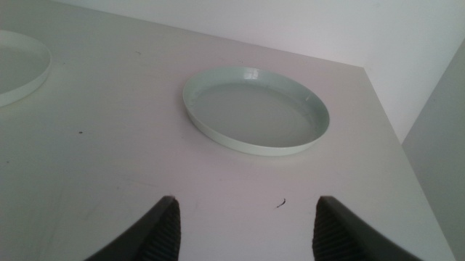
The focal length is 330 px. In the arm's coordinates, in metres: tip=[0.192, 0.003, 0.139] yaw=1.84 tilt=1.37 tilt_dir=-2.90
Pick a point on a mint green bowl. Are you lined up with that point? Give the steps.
Mint green bowl: at (254, 109)
Going straight down, the gripper lands: below the picture
Error right in the picture ~ 0.039 m
Error up in the picture ~ 0.297 m
Picture right, in the arm's axes = (cos(yaw), sin(yaw)) = (cos(1.84), sin(1.84)) = (-0.266, 0.964)
Picture up, in the arm's axes = (-sin(yaw), cos(yaw)) = (-0.964, -0.266)
Move = error right * picture right + error up * picture up = 0.039 * (-0.266, 0.964) + 0.297 * (-0.964, -0.266) = (-0.297, -0.041) m
Target = tip + move = (0.192, 0.003) + (-0.297, -0.041) = (-0.105, -0.038) m
Distance to move = sqrt((-0.297)**2 + (-0.041)**2) = 0.300 m
Lined up (within 0.02 m)? 0.300 >= 0.02, so no
